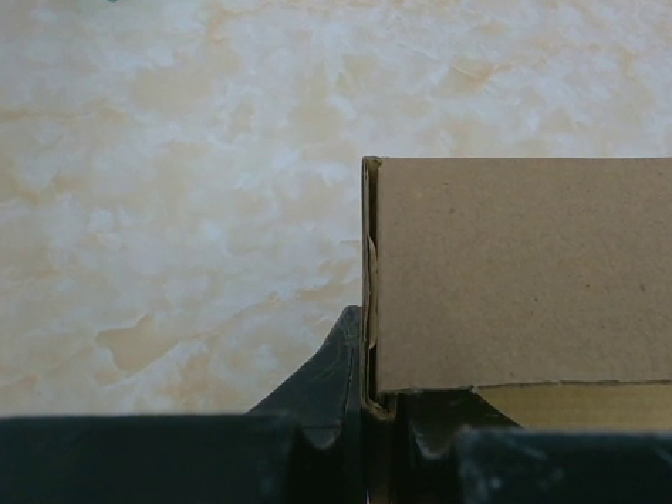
the surface at (158, 347) distance from lens (centimeters) = 31.4
the surface at (213, 304) distance from lens (centimeters) = 32.8
the surface at (300, 403) distance from lens (centimeters) = 8.4
the surface at (223, 192) distance from lens (centimeters) = 35.9
the surface at (189, 115) distance from lens (centimeters) = 37.7
the surface at (587, 271) distance from lens (centimeters) = 8.5
d(the surface at (300, 403), the surface at (189, 115)) (centimeters) = 32.8
